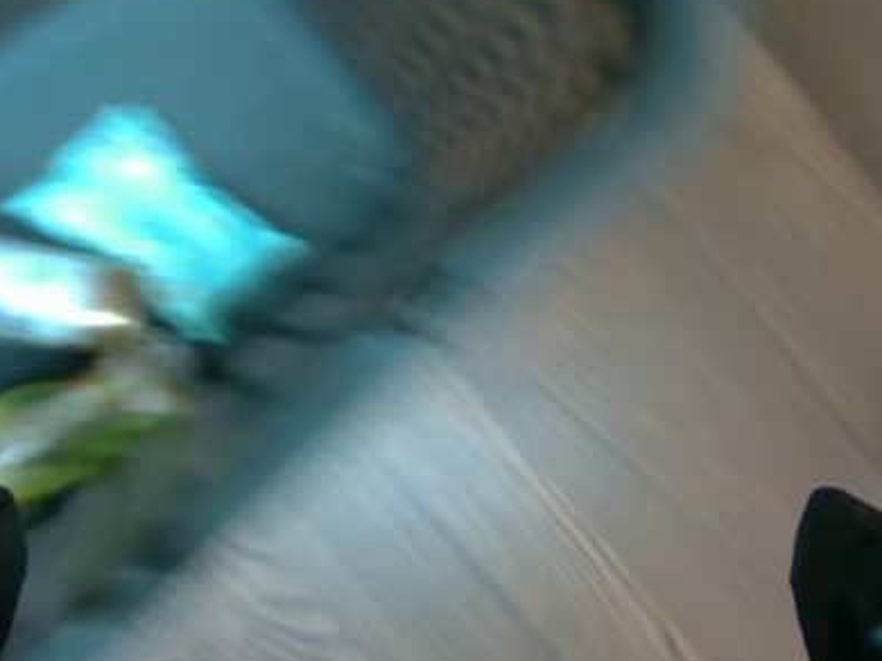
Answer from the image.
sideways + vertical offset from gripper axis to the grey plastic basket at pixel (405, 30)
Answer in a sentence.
Aligning the claw with the grey plastic basket in the tool frame takes 0.2 inches right and 0.6 inches up.
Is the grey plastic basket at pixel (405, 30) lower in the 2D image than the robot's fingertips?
No.
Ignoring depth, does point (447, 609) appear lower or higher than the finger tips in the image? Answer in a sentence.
In the image, point (447, 609) appears lower than the finger tips.
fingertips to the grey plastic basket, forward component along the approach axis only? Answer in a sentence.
The remaining forward travel before the fingers are even with the grey plastic basket is 12.9 inches.
